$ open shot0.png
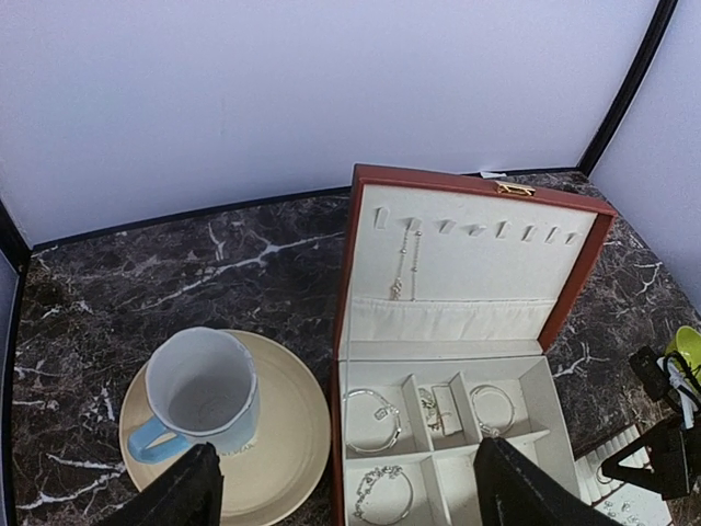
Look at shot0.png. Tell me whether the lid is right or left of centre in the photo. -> right
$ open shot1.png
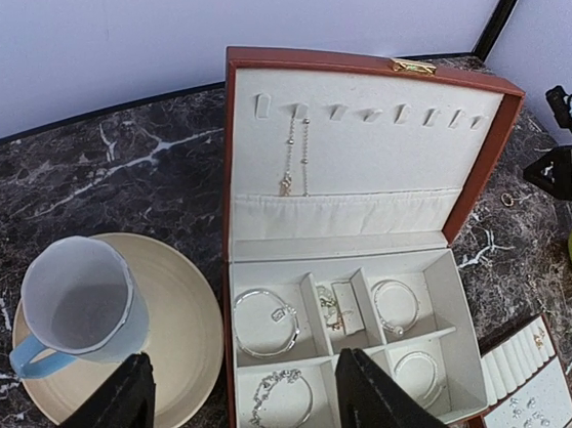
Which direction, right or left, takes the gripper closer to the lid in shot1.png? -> right
